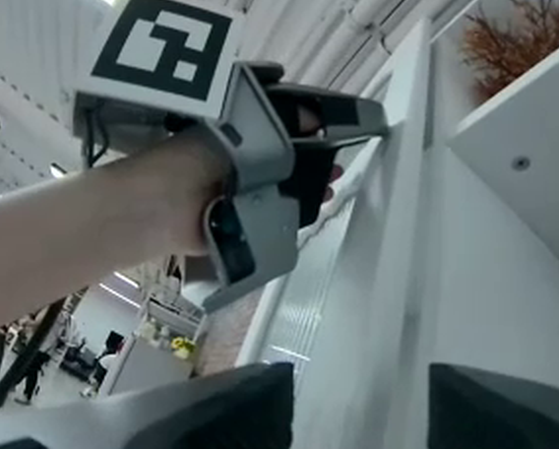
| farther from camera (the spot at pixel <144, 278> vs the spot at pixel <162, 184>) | The spot at pixel <144, 278>. |
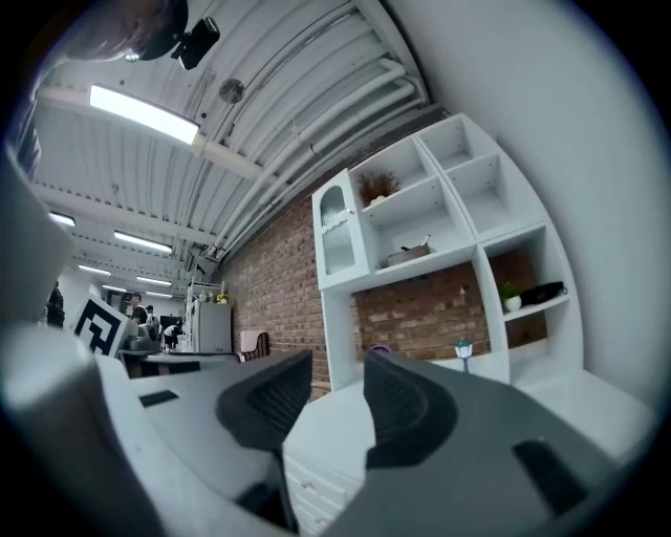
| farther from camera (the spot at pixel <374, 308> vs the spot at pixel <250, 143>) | The spot at pixel <250, 143>. |
